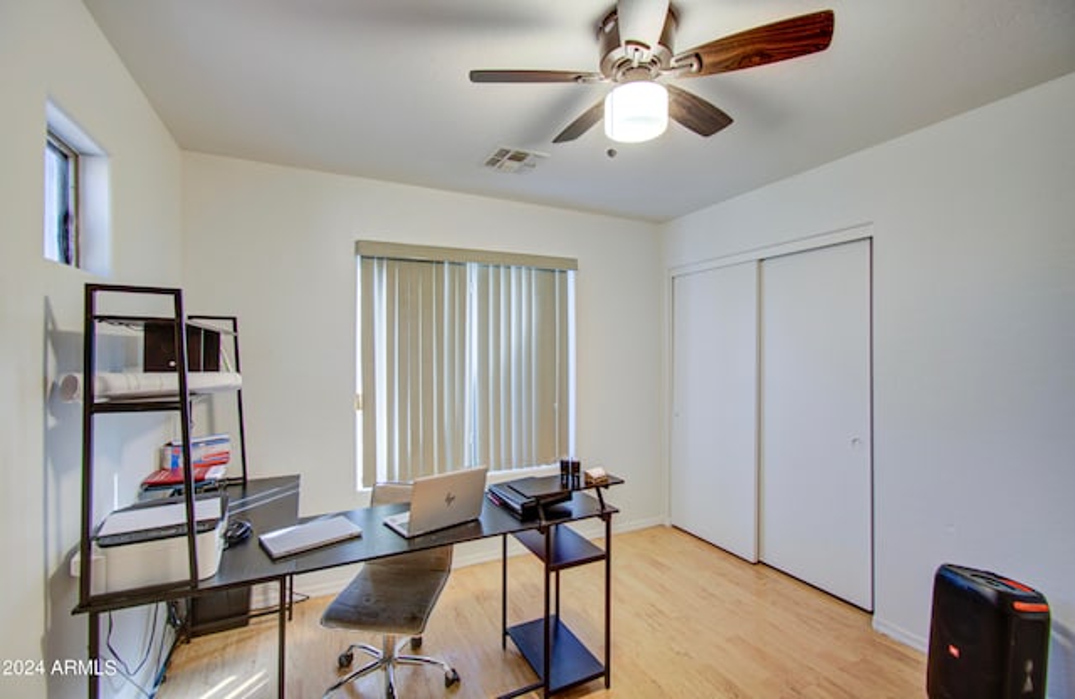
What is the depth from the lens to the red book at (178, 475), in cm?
214.4
